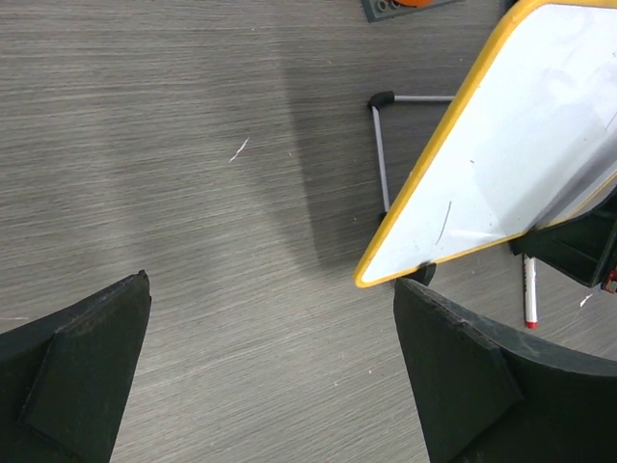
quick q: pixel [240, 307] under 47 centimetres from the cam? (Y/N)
Y.

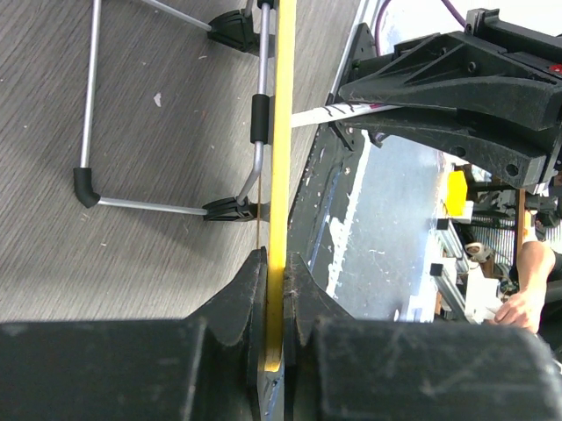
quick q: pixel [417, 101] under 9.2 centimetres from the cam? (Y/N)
N.

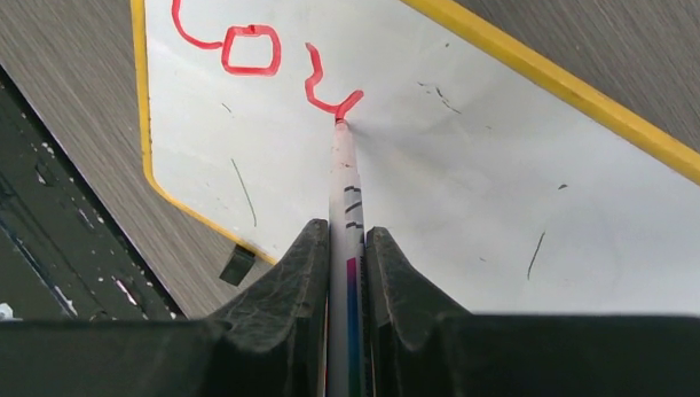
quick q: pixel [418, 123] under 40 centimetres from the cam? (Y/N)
Y.

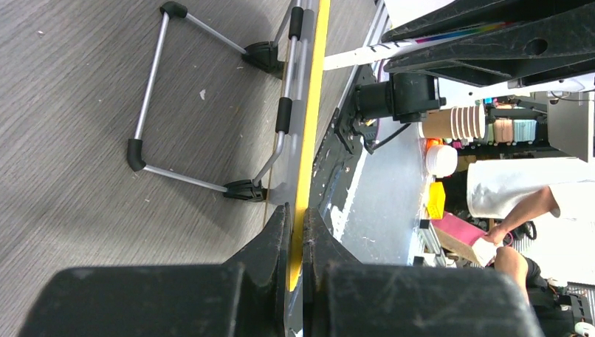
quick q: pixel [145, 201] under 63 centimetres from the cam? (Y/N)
Y.

